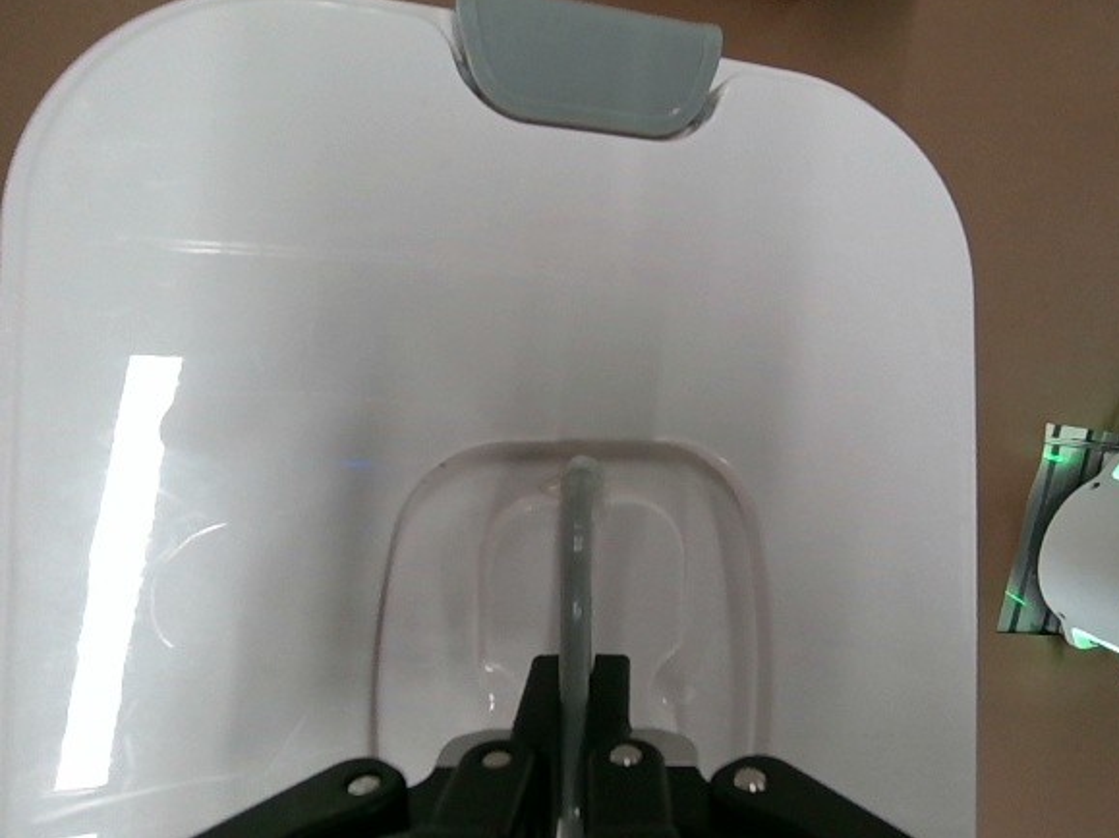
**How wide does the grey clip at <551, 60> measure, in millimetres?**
Approximately 29 millimetres.

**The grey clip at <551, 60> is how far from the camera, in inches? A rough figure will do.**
I'd say 7 inches.

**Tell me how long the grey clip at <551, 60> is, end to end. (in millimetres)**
I'd say 62 millimetres.

